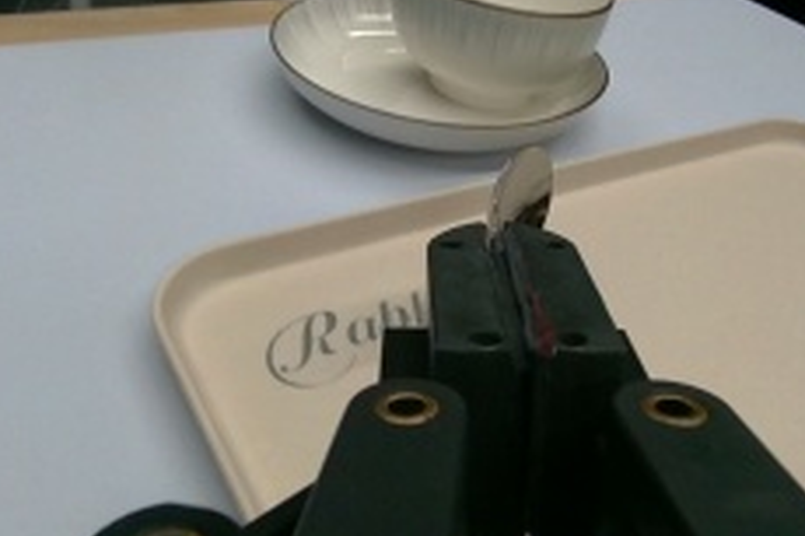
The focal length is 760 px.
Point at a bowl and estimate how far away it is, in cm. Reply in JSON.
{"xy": [467, 33], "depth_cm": 35.5}
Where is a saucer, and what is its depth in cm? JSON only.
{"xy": [355, 75], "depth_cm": 42.1}
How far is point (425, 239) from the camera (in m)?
0.312
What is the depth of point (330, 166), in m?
0.358
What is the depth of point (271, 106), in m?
0.396
